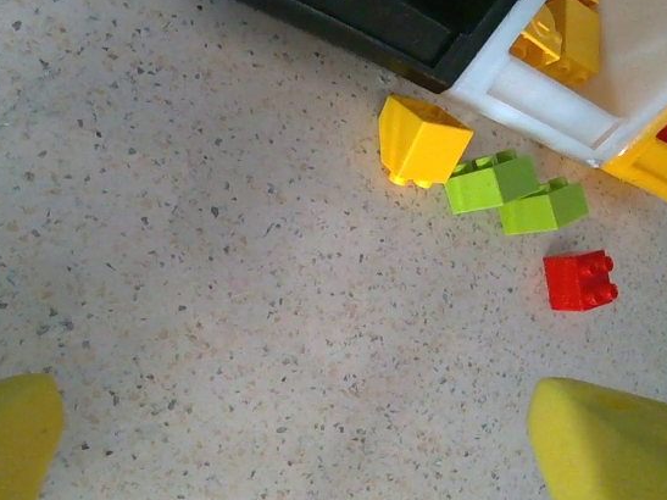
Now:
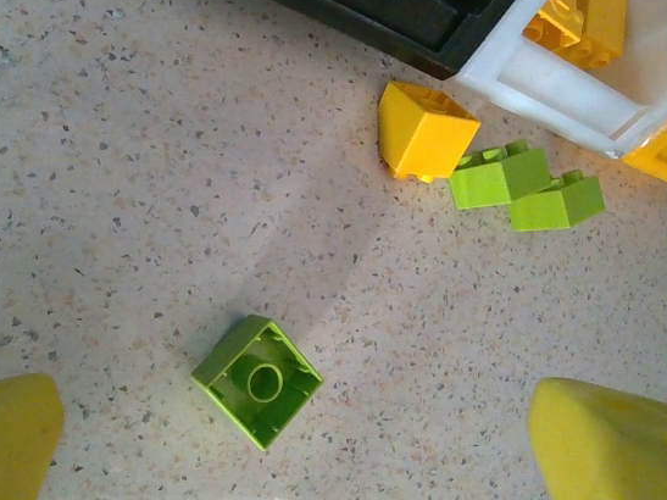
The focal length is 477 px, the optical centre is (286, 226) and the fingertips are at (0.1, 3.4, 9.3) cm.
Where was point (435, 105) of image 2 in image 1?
[431, 116]
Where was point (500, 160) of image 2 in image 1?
[492, 166]
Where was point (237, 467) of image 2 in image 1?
[255, 455]
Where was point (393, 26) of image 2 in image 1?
[392, 43]
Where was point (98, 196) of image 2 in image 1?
[127, 197]
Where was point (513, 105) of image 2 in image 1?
[502, 117]
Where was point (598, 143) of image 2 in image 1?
[579, 152]
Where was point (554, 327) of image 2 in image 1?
[546, 326]
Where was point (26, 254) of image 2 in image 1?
[62, 249]
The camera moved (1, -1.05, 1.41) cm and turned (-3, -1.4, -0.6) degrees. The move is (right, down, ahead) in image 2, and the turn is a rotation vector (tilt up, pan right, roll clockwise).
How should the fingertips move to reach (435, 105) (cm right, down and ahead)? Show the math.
Same point in image 1: (431, 116)
Lens distortion: small
Corrected for the turn = (431, 116) rotated by (3, 1.4, 0.6) degrees = (447, 90)
Disparity in y = 90 - 105 = -15 px
Pixels from centre = 90 - 226 = -136 px
Depth = (focal length × move down - pixels from centre × move ahead) / disparity = (477 × (-1.05) - (-136) × 1.41) / (-15) = (-500.85 - (-191.76)) / (-15) = -309.09 / (-15) = 20.6 cm
Right of the camera = (x - centre x) × depth / focal length = (435 - 286) × 20.6 / 477 = 6.4 cm
Down from the camera = (y - centre y) × depth / focal length = (105 - 226) × 20.6 / 477 = -5.2 cm
Offset = (right, down, depth) - fingertips = (6.4, -5.2, 20.6) - (0.1, 3.4, 9.3) = (6.3, -8.6, 11.3) cm
Between the fingers? no
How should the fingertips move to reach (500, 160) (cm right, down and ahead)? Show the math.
Same point in image 1: (492, 166)
Lens distortion: small
Corrected for the turn = (492, 166) rotated by (3, 1.4, 0.6) degrees = (508, 142)
Disparity in y = 142 - 160 = -18 px
Pixels from centre = 142 - 226 = -84 px
Depth = (focal length × move down - pixels from centre × move ahead) / disparity = (477 × (-1.05) - (-84) × 1.41) / (-18) = (-500.85 - (-118.44)) / (-18) = -382.41 / (-18) = 21.2 cm
Right of the camera ≈ 9.7 cm
Down from the camera ≈ -3.0 cm
Offset = (right, down, depth) - fingertips = (9.7, -3.0, 21.2) - (0.1, 3.4, 9.3) = (9.6, -6.4, 11.9) cm
Between the fingers? no
